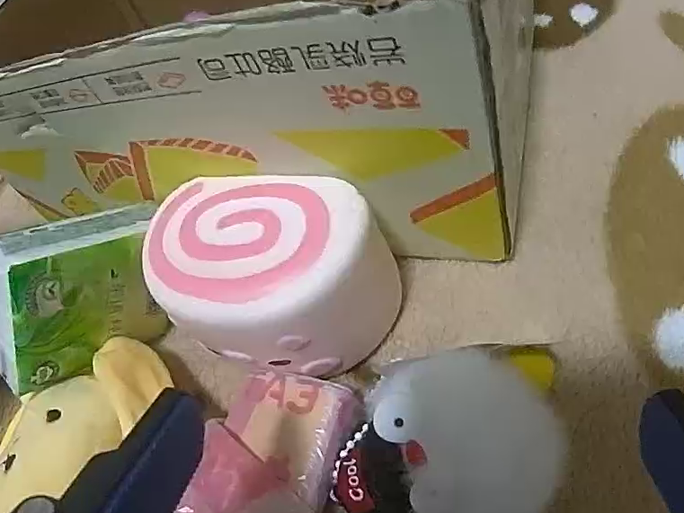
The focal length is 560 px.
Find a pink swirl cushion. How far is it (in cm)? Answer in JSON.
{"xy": [272, 263], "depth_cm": 15.3}
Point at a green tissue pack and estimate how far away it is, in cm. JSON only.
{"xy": [66, 299], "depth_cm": 15.5}
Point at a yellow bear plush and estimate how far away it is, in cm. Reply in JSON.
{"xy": [66, 434], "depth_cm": 14.4}
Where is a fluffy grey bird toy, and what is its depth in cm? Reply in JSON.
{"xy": [470, 452], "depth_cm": 12.9}
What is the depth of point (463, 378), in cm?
13.7
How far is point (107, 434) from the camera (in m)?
0.151
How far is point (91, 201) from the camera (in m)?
0.219
